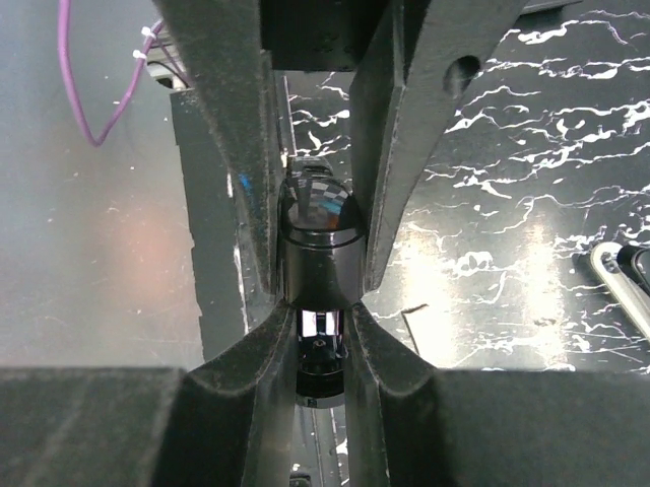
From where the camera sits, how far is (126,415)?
0.102ft

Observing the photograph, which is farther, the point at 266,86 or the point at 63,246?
the point at 63,246

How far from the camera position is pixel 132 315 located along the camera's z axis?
0.47 metres

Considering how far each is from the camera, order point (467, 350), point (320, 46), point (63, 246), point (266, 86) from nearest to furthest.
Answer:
point (266, 86), point (320, 46), point (467, 350), point (63, 246)

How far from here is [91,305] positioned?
476 mm

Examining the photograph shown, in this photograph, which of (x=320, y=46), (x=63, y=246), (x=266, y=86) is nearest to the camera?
(x=266, y=86)

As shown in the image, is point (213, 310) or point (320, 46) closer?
point (320, 46)

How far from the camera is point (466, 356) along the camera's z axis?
44.5 cm

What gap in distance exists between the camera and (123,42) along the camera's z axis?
484 millimetres

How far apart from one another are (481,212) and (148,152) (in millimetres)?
398

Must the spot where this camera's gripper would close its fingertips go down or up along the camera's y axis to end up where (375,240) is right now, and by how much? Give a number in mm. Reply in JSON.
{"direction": "up", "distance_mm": 22}

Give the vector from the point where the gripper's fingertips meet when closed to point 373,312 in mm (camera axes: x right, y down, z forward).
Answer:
(56, 55, 305)

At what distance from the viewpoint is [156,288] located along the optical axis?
0.47m

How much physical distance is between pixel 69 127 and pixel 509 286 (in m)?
0.56

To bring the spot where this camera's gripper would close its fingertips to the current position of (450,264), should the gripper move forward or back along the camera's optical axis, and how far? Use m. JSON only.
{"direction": "forward", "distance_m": 0.301}

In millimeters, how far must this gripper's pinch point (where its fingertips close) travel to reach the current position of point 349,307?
29

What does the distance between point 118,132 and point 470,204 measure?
0.43 m

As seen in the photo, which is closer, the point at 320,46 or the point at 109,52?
the point at 320,46

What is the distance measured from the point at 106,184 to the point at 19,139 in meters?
0.13

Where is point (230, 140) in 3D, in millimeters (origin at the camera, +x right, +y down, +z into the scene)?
(-23, -25, 94)

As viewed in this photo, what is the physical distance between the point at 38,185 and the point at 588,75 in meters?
0.67

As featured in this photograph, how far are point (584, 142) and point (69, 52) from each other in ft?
2.05

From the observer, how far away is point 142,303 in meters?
0.47

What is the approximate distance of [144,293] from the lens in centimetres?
47.2

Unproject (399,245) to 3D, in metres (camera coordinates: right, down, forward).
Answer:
(0.085, -0.003, 0.455)

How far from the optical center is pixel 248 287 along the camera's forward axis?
18.26 inches

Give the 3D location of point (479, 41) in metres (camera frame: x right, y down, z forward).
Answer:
(0.032, -0.042, 0.081)
